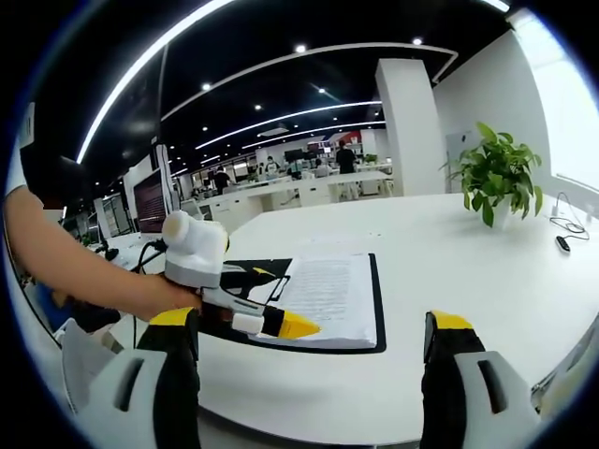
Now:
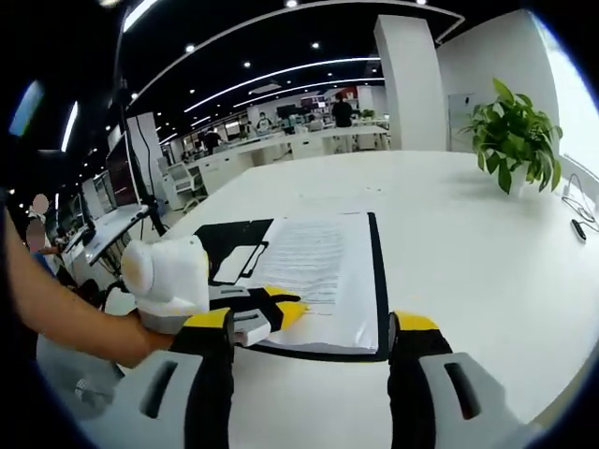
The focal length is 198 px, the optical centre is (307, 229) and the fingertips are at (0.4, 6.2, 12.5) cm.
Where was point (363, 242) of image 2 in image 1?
[365, 275]
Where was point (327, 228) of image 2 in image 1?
[336, 265]
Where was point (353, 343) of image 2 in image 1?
[360, 337]
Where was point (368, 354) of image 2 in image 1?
[369, 347]
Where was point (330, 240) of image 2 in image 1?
[339, 274]
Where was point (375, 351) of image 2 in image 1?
[375, 345]
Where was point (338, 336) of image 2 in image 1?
[347, 335]
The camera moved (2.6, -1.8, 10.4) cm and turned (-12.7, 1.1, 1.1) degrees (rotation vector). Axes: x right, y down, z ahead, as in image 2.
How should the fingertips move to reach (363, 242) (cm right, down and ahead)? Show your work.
Same point in image 1: (365, 275)
Lens distortion: too large to triangulate
Depth by eye: about 32.4 cm
Right of the camera: about 9.5 cm
Down from the camera: about 2.2 cm
Offset = (right, down, depth) - fingertips = (9.5, 2.2, 32.4) - (0.4, 6.2, 12.5) = (9.1, -4.0, 19.9) cm
Between the fingers? no
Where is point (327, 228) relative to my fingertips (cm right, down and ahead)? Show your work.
Same point in image 1: (336, 265)
Lens distortion: small
Corrected for the turn = (336, 265) rotated by (12.7, -1.1, -1.1) degrees = (332, 220)
Shift in y = 220 - 228 = -8 px, too small to triangulate
Depth by eye: about 38.0 cm
Right of the camera = (x - centre x) * depth / focal length = (327 - 307) * 38.0 / 198 = 3.8 cm
Down from the camera = (y - centre y) * depth / focal length = (228 - 229) * 38.0 / 198 = -0.2 cm
Offset = (right, down, depth) - fingertips = (3.8, -0.2, 38.0) - (0.4, 6.2, 12.5) = (3.4, -6.4, 25.5) cm
Between the fingers? no
